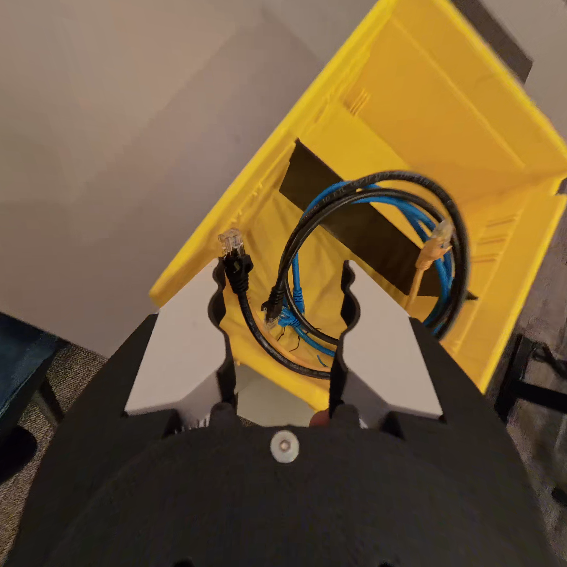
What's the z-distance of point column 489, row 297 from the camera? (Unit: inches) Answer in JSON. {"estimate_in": 8}
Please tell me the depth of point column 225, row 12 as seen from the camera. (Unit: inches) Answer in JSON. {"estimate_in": 9}
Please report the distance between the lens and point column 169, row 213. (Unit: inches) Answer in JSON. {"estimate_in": 8}
